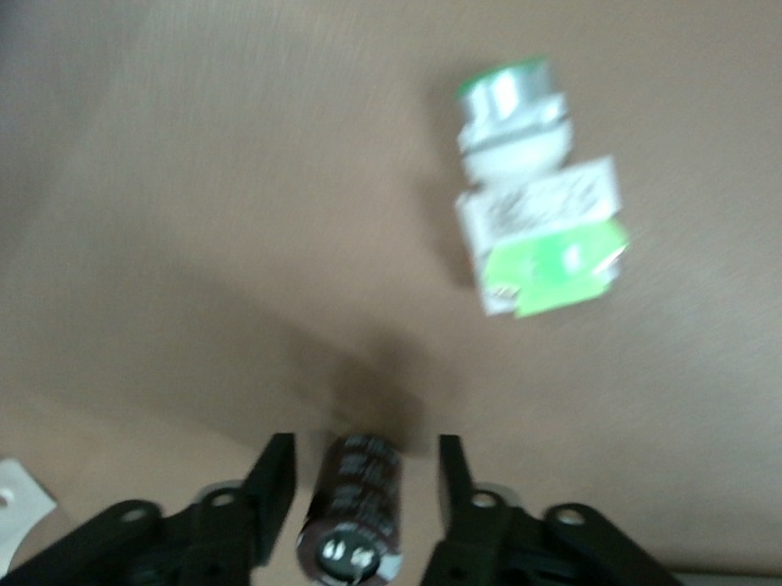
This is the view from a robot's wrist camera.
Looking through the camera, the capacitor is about 133 mm away.
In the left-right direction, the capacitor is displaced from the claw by 1 mm to the left.
